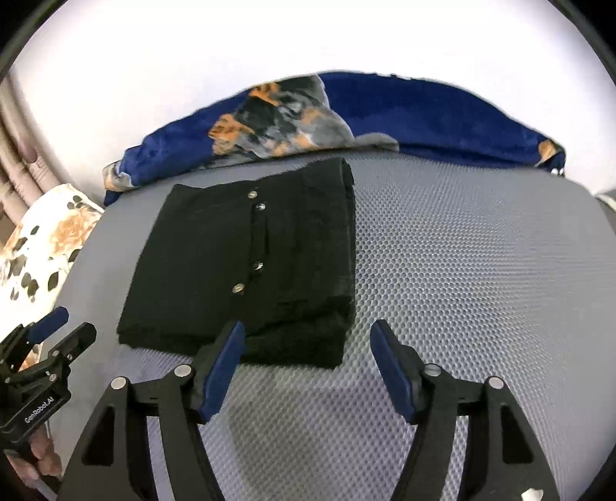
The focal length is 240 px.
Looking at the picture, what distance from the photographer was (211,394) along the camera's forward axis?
68mm

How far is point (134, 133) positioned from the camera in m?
0.411

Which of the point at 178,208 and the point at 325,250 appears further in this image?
the point at 178,208

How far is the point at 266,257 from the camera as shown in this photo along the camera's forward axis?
0.682 ft

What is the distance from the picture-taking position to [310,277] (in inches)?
6.56

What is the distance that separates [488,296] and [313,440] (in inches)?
7.70

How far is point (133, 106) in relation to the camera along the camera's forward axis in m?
0.350

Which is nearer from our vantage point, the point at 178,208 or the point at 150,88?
the point at 178,208

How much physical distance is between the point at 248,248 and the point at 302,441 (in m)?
0.174

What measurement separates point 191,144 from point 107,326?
0.316 m

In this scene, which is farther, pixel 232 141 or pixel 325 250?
pixel 232 141

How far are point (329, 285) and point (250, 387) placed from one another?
0.111 m

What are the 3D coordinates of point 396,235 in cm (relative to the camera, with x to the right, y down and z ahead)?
(9.2, -2.7, 23.0)

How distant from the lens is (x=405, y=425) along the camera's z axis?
5.30 inches

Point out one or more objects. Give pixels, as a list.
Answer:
- grey mesh mattress (462,251)

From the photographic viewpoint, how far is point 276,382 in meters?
0.175

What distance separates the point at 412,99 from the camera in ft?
0.794

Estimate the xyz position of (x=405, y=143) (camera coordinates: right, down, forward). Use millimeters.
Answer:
(140, -166, 284)
